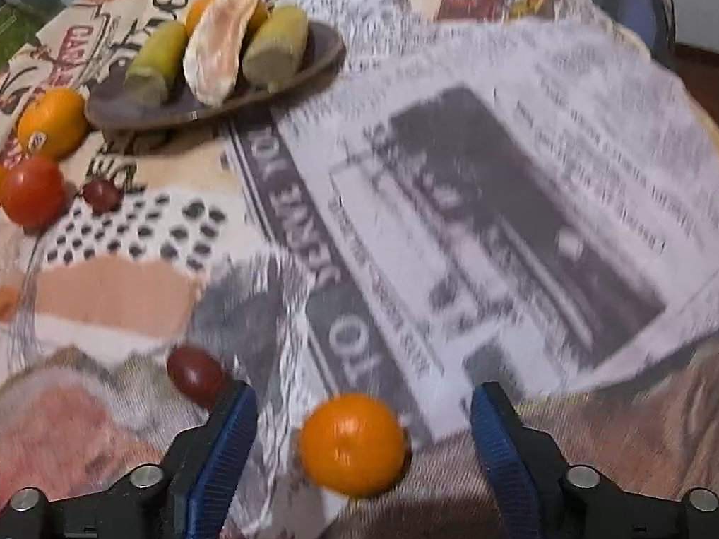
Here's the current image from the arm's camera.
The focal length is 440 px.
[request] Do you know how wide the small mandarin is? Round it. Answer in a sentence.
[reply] To fit around the small mandarin, the fingers should spread 4 cm.
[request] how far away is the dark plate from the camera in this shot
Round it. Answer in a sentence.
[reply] The camera is separated from the dark plate by 26 cm.
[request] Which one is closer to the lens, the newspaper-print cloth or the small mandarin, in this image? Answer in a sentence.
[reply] Checking the newspaper-print cloth against the small mandarin, the one with less depth is the small mandarin.
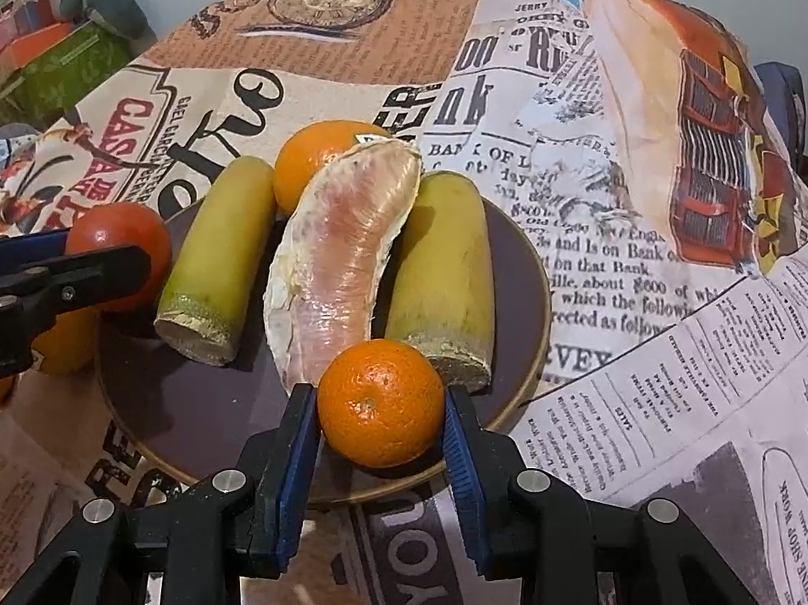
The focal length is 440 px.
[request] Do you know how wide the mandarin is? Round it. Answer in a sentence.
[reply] To fit around the mandarin, the fingers should spread 3 cm.
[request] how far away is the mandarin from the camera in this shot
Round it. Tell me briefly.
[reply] The camera is separated from the mandarin by 10 cm.
